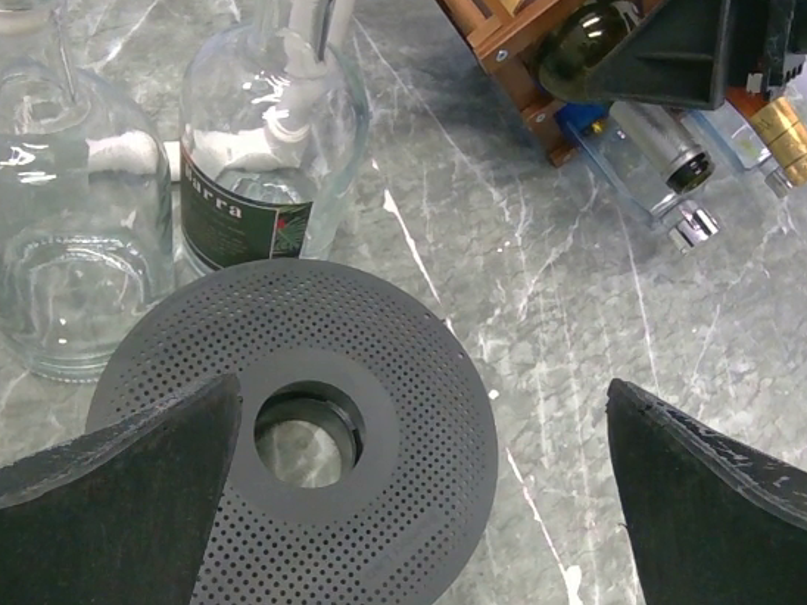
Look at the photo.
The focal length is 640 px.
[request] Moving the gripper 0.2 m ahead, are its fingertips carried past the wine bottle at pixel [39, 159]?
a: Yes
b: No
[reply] a
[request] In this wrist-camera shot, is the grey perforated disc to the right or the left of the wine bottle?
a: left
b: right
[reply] b
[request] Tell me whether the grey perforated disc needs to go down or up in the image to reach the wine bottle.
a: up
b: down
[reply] a
